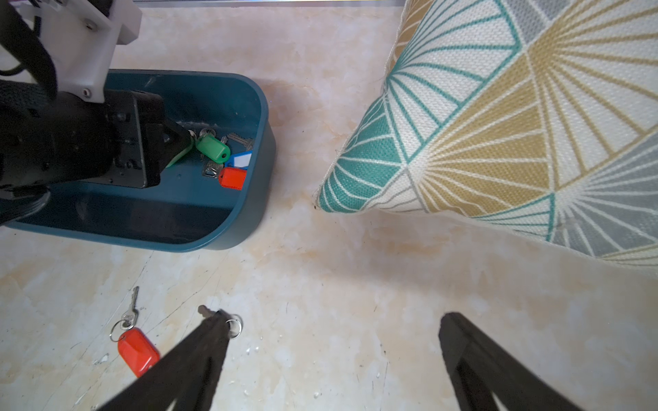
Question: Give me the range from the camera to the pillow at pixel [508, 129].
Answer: ~12.1 centimetres.

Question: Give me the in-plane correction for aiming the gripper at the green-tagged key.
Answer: 13.5 centimetres left; 1.7 centimetres up.

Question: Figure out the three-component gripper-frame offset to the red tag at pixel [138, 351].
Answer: 17.9 centimetres left; 12.2 centimetres down; 6.8 centimetres forward.

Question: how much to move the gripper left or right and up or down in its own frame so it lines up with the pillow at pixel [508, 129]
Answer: 9.2 centimetres right; 6.6 centimetres up.

